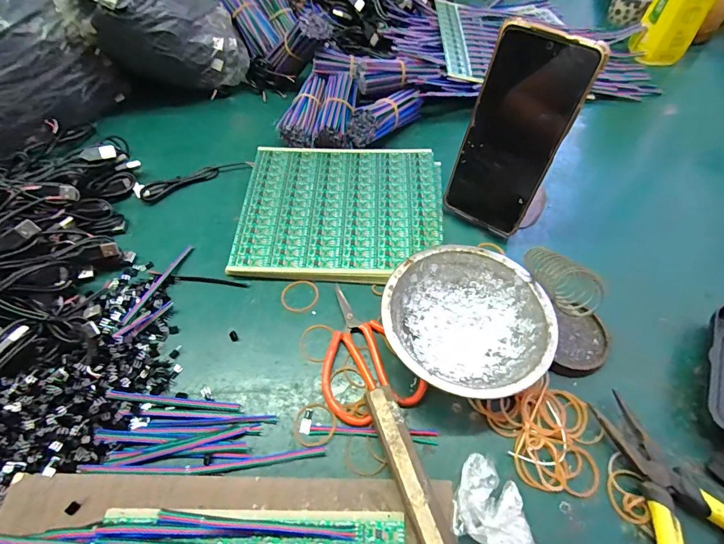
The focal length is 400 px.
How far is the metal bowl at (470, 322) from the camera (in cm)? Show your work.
Endpoints: (382, 322), (557, 322)
True size: about 13.9 cm
Size in pixels = 557 - 382 = 175 px
Distance from the camera = focal length * true size / size in pixels = 400 * 13.9 / 175 = 31.8 cm
